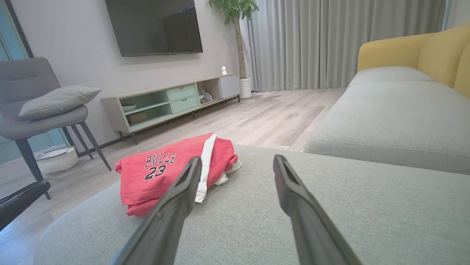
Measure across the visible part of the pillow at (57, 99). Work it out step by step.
True span: about 16.8 cm
Edges: (54, 89), (63, 113)
Span in pixels = sqrt((63 - 54)^2 + (113 - 89)^2) = 26 px
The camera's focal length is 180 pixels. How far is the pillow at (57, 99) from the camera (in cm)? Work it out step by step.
Depth = focal length * true span / span in pixels = 180 * 16.8 / 26 = 116.3 cm
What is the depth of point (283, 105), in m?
2.49
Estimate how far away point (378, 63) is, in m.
2.19
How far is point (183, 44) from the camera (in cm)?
240.5
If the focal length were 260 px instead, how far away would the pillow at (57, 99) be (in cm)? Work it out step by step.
Depth = focal length * true span / span in pixels = 260 * 16.8 / 26 = 168.0 cm
